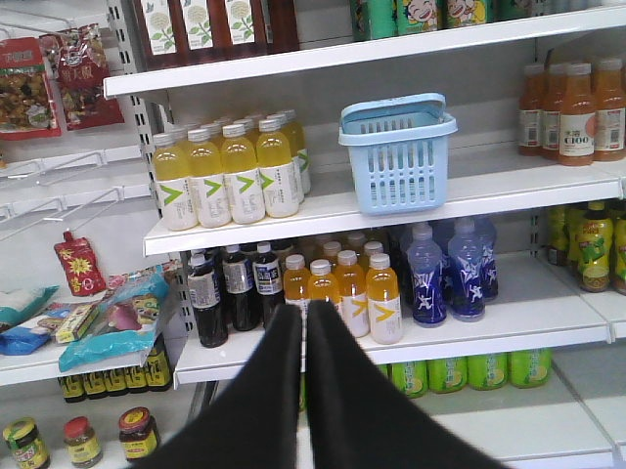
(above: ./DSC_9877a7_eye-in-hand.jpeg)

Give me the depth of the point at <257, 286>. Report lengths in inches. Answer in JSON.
{"value_in": 41.6}
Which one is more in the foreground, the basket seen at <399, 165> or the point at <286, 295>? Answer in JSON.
{"value": "basket seen at <399, 165>"}
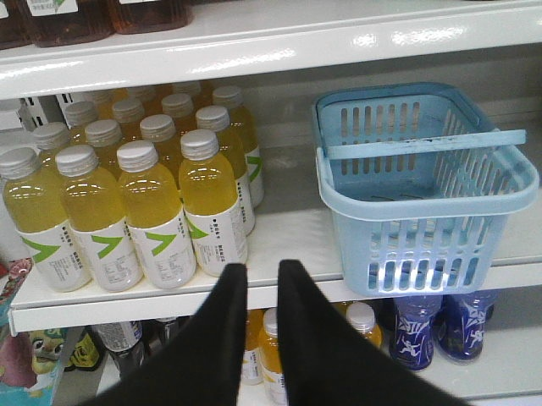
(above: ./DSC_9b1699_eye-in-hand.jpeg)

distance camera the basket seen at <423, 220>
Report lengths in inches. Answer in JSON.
{"value_in": 15.4}
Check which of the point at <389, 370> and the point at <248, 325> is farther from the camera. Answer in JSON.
{"value": "point at <248, 325>"}
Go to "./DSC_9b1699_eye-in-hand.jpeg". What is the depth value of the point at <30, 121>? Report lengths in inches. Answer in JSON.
{"value_in": 29.2}
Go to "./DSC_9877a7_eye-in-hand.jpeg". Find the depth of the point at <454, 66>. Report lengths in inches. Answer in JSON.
{"value_in": 44.8}
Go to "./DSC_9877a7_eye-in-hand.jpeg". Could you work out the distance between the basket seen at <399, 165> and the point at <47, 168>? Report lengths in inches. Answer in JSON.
{"value_in": 30.1}
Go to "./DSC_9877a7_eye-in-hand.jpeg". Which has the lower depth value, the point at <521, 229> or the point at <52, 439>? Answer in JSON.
{"value": "point at <52, 439>"}
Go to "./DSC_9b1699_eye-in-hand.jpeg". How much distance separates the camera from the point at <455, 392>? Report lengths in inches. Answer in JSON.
{"value_in": 26.4}
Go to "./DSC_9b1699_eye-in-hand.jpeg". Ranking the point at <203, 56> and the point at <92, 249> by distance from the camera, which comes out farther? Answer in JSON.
{"value": "point at <92, 249>"}
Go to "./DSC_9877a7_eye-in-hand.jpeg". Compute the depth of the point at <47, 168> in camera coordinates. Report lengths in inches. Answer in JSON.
{"value_in": 42.0}
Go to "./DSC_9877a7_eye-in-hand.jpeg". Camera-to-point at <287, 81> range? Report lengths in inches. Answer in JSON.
{"value_in": 45.6}
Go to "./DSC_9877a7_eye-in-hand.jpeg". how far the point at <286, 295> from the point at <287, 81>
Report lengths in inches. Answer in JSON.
{"value_in": 20.1}
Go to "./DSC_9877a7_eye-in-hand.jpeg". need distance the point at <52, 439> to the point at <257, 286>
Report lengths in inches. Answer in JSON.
{"value_in": 22.7}
